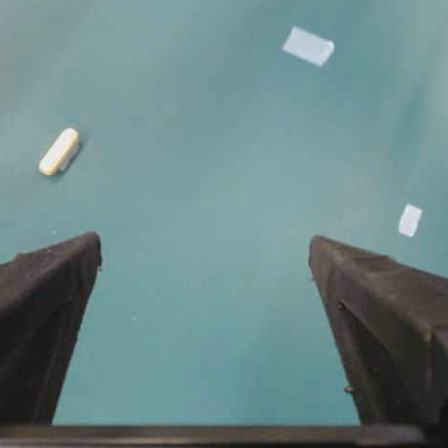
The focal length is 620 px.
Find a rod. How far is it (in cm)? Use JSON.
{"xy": [60, 151], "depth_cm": 29.1}
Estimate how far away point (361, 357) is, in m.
0.12
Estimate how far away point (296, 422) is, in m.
0.29
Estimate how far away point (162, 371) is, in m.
0.28
